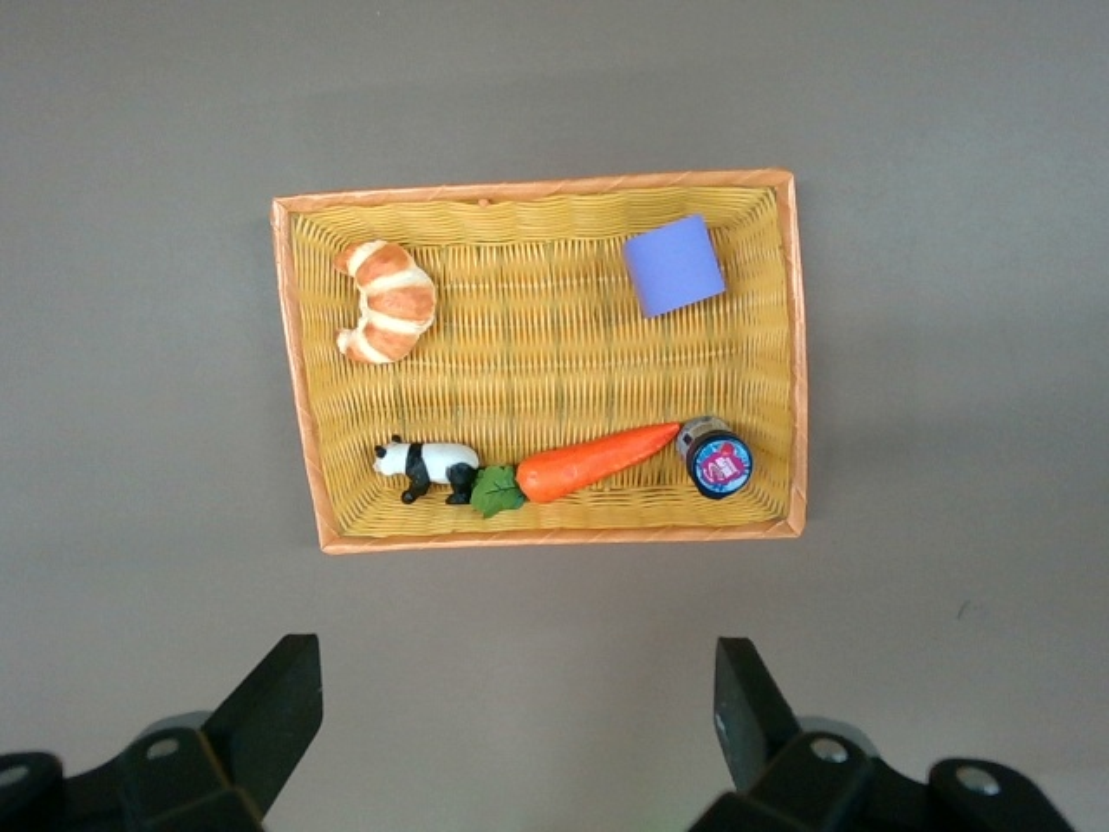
Would you mind estimating how wide the basket at (541, 356) is (millimeters)? Answer in JSON.
=> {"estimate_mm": 278}
So how long's the basket at (541, 356) (millimeters)? Answer in JSON.
=> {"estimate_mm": 396}
What distance separates the small panda at (444, 463) from the camera (millimeters)? Answer in JSON.
=> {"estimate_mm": 564}
